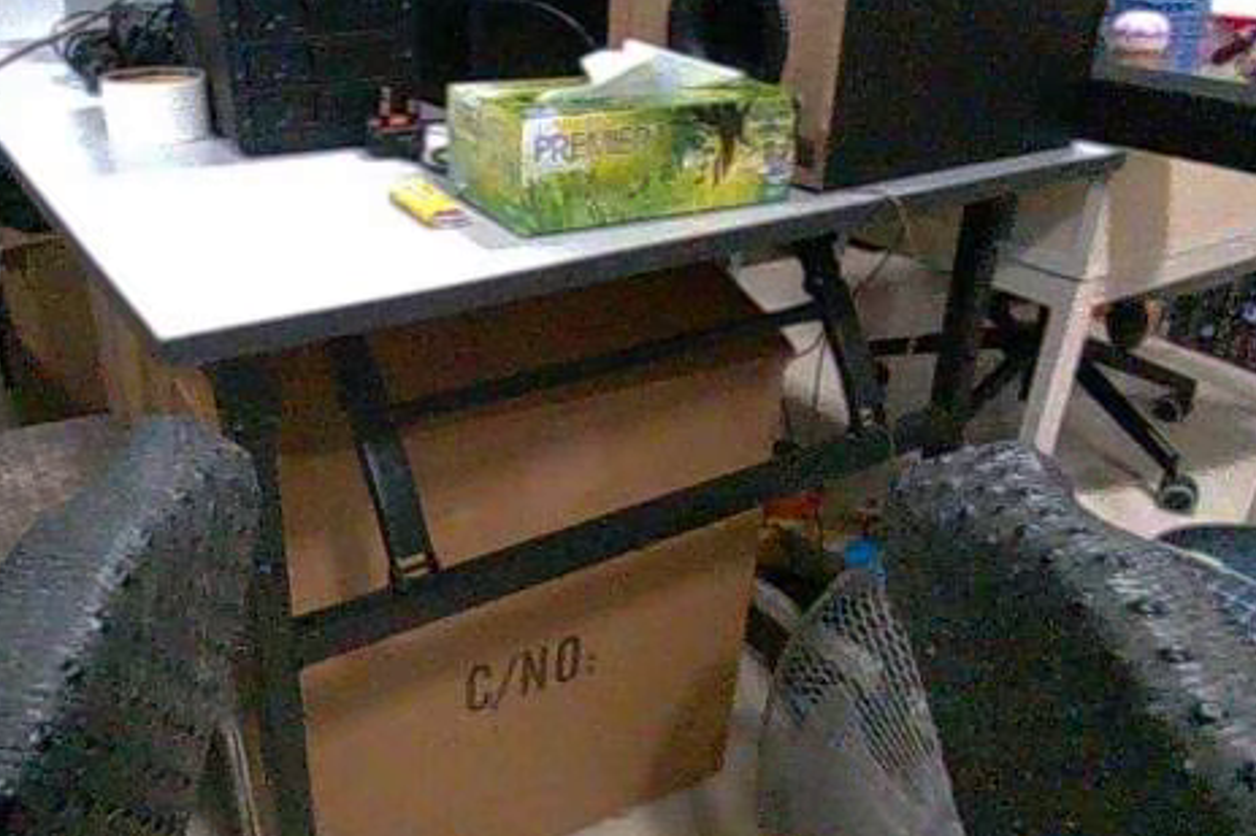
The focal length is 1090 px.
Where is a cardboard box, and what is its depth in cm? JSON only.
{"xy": [556, 169], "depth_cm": 63.0}
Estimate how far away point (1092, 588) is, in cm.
7.2
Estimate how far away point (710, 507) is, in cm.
82.0
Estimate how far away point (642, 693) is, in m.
1.09
